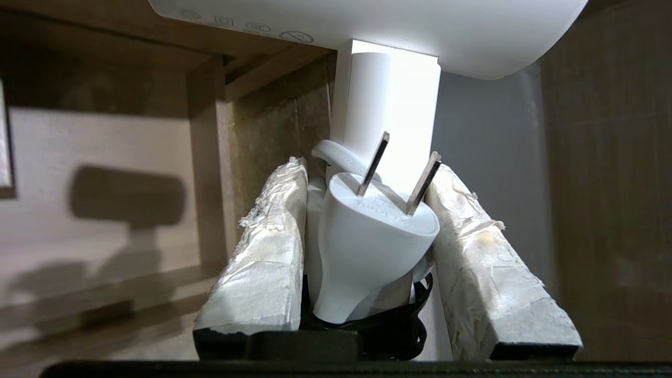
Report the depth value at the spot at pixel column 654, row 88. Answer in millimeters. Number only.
742
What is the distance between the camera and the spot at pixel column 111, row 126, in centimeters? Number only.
52.2
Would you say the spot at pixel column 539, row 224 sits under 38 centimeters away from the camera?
No.
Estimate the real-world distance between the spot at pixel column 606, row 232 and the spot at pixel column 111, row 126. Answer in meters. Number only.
1.109
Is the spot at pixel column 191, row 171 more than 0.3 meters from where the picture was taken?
Yes.
